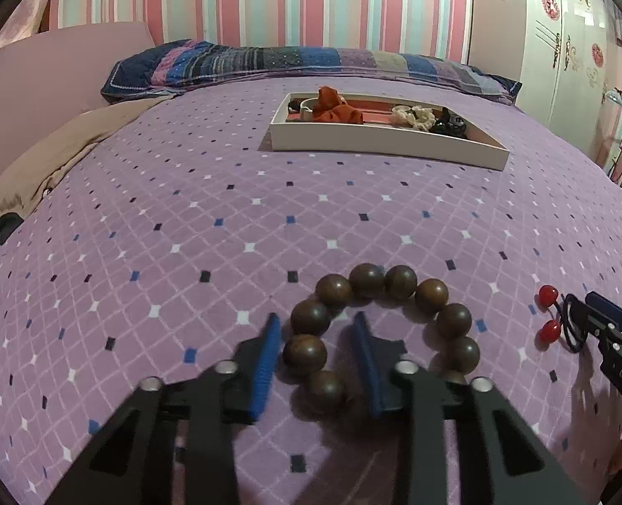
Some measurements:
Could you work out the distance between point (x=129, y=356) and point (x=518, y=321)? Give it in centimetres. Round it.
roughly 23cm
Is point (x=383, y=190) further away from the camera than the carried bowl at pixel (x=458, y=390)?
I can't spot any carried bowl.
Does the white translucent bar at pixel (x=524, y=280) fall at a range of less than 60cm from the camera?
I don't see a white translucent bar.
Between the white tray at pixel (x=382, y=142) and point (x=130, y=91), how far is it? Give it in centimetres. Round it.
That's roughly 122cm.
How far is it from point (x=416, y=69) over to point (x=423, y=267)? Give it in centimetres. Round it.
Looks like 124cm.
